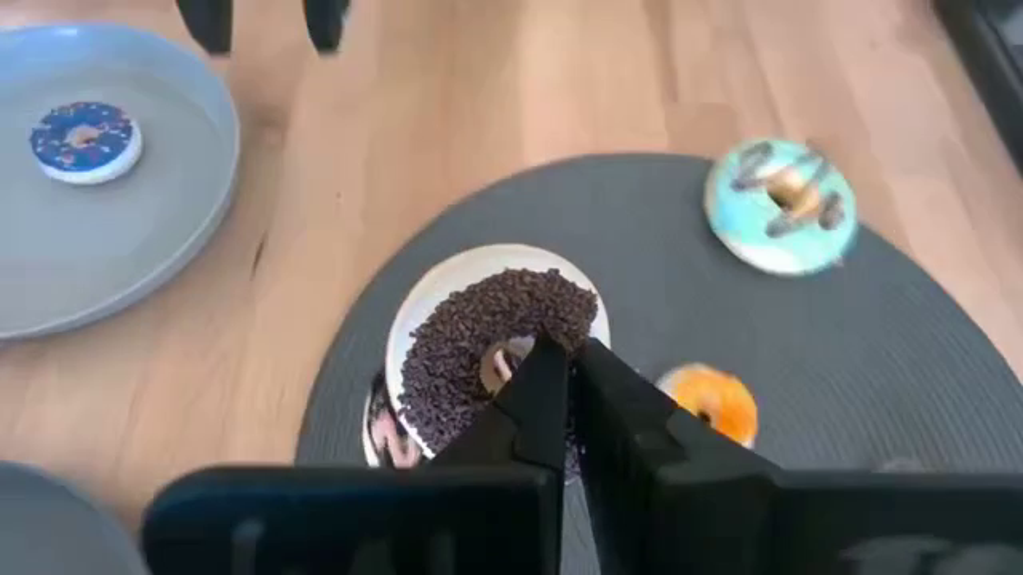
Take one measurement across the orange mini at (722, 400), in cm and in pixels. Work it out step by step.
Real size: about 4.4 cm
Edges: (673, 369), (759, 424)
Size in the image = sqrt((759 - 673)^2 + (424 - 369)^2) = 102 px
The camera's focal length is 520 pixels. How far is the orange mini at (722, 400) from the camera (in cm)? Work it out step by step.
Depth = focal length * real size / size in the image = 520 * 4.4 / 102 = 22.4 cm
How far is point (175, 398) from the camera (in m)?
0.237
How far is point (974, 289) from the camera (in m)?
0.300
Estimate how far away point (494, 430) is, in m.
0.068
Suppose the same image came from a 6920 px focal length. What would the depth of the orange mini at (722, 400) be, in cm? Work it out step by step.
Depth = focal length * real size / size in the image = 6920 * 4.4 / 102 = 298.5 cm
